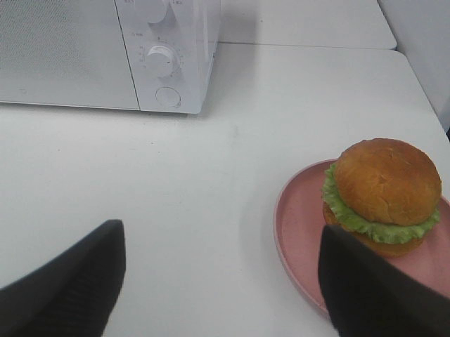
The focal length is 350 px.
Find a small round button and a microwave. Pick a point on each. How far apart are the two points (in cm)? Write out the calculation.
Small round button: at (167, 96), depth ≈ 49.7 cm
Microwave: at (110, 54), depth ≈ 45.5 cm
Offset in the image plane ≈ 8.2 cm
Depth offset = 49.7 - 45.5 = 4.2 cm
Straight-line distance = sqrt(offset in the image plane^2 + depth offset^2) = sqrt(8.2^2 + 4.2^2) = 9.2 cm
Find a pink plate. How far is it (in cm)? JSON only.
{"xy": [299, 221], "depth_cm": 40.5}
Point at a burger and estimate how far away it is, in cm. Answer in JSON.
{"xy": [382, 187], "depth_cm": 32.1}
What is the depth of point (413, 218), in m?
0.32
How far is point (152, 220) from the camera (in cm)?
41.4
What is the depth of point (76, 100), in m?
0.52
